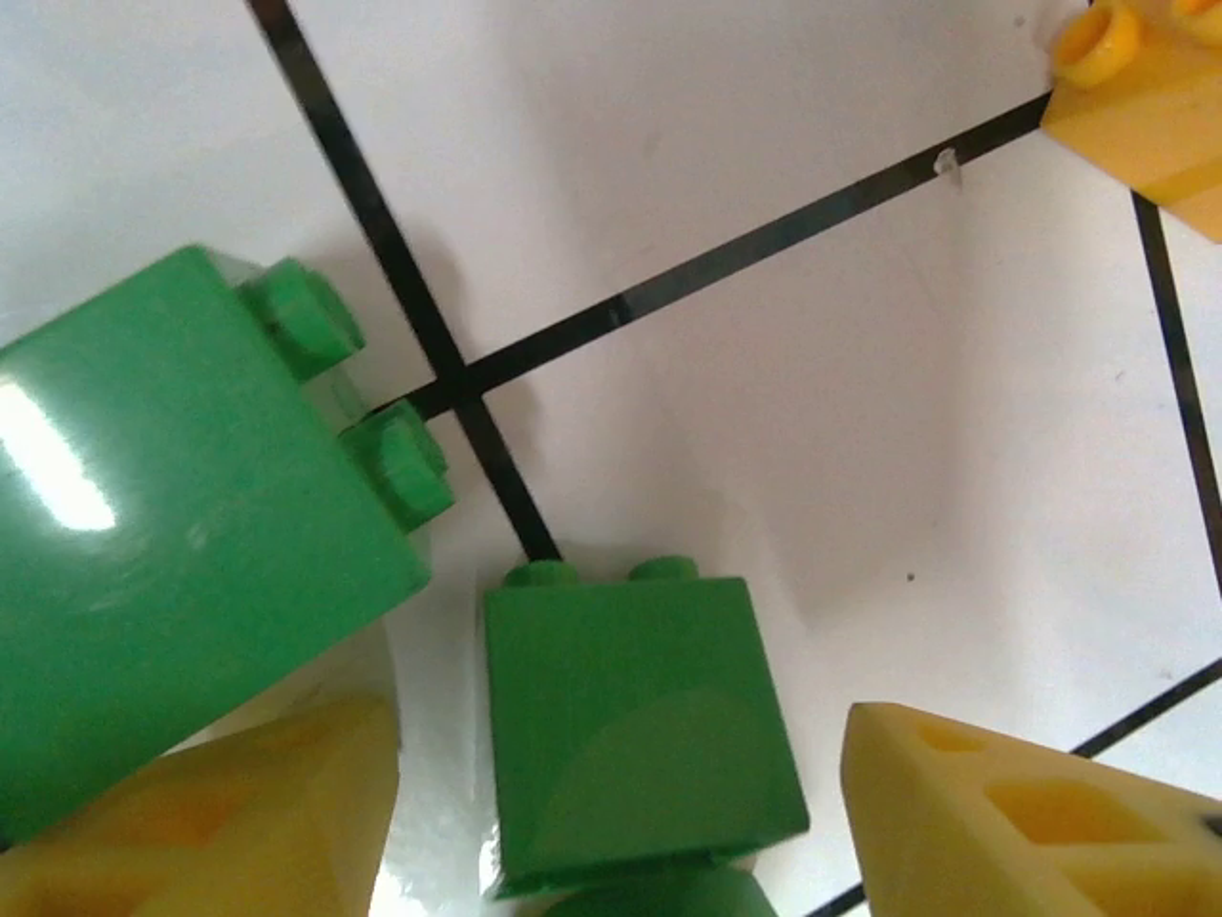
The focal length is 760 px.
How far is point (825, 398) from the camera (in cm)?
10.2
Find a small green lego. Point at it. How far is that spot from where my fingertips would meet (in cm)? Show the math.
Where the fingertips would meet: at (618, 738), depth ≈ 9.4 cm
Small green lego: at (640, 728), depth ≈ 7.9 cm
Ahead = object depth − fingertip depth = 7.9 − 9.4 = -1.5 cm
Right of the fingertips ≈ 0.2 cm
Down from the fingertips ≈ -0.6 cm
Distance = √(ahead² + right² + down²) = √((-1.5)² + 0.2² + (-0.6)²) = 1.6 cm
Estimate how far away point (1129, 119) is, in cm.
9.3
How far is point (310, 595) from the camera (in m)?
0.064
